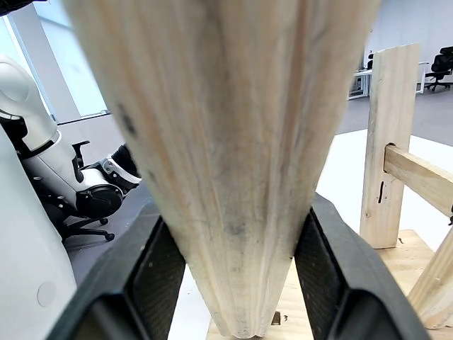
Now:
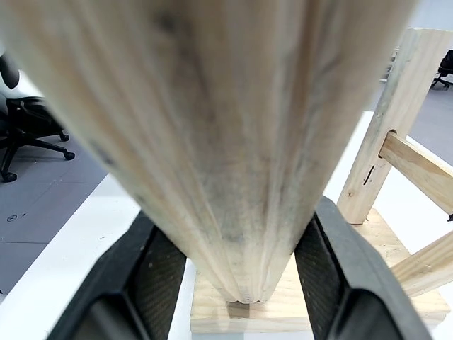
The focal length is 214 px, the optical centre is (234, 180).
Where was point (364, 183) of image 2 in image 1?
[379, 201]
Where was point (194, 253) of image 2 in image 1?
on the gripper
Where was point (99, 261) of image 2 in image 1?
on the gripper
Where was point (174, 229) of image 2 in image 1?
on the gripper
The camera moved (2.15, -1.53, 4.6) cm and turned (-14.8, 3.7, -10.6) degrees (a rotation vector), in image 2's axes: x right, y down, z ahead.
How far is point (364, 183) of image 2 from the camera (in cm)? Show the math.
Same point in image 1: (379, 201)
Lens distortion: small
With the camera's turn undone = (379, 201) rotated by (14.8, -3.7, 10.6) degrees = (358, 170)
Disparity in y = 170 - 183 = -13 px
Pixels from centre = 170 - 180 = -10 px
Depth = (focal length · move down - pixels from centre · move ahead) / disparity = (214 · (-1.53) - (-10) · 4.6) / (-13) = (-327.42 - (-46)) / (-13) = -281.42 / (-13) = 21.6 cm
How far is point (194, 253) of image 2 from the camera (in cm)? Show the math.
Same point in image 1: it moves with the camera, so can't triangulate
Depth by eye ≈ 7.2 cm
